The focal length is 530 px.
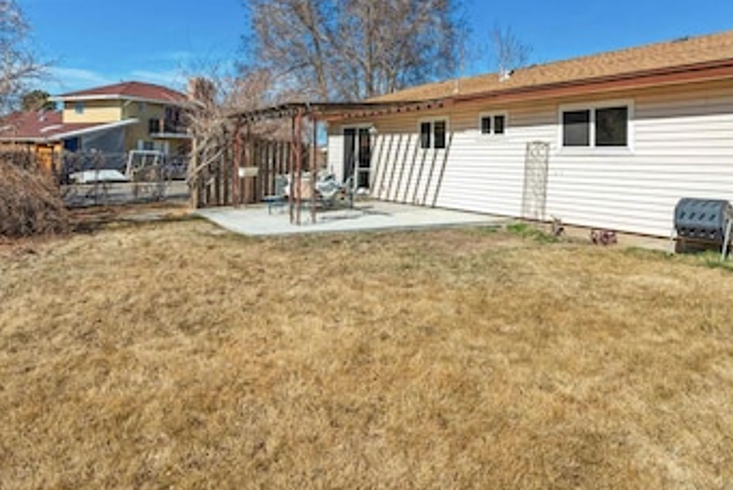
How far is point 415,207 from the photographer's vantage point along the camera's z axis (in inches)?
501

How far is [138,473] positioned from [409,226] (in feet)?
24.0

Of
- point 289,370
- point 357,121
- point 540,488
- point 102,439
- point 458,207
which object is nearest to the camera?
point 540,488

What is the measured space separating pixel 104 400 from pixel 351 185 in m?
9.40

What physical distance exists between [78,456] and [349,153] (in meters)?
13.3

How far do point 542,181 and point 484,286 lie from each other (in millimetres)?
4725

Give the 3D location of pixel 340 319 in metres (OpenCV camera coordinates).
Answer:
(-0.17, 0.59, 4.70)

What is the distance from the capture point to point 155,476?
2633 millimetres

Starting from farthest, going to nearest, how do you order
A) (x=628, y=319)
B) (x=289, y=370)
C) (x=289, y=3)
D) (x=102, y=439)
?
1. (x=289, y=3)
2. (x=628, y=319)
3. (x=289, y=370)
4. (x=102, y=439)

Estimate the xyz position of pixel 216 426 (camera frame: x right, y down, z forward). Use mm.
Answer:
(-750, 921, 3052)

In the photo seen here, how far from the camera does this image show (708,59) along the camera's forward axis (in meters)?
6.41

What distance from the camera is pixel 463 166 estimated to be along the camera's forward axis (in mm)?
11575

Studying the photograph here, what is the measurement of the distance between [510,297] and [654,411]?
2276mm

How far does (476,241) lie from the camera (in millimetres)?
8237

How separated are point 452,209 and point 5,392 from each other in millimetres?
9494

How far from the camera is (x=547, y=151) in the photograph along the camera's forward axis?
933 centimetres

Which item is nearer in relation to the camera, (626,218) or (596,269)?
(596,269)

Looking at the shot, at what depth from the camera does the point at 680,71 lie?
6.59 meters

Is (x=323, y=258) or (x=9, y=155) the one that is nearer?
(x=323, y=258)

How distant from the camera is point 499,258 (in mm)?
6912

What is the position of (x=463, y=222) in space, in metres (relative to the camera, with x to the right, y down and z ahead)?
(1.96, -0.49, 10.02)

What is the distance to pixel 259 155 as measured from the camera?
14.2 meters

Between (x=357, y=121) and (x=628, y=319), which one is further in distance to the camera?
(x=357, y=121)
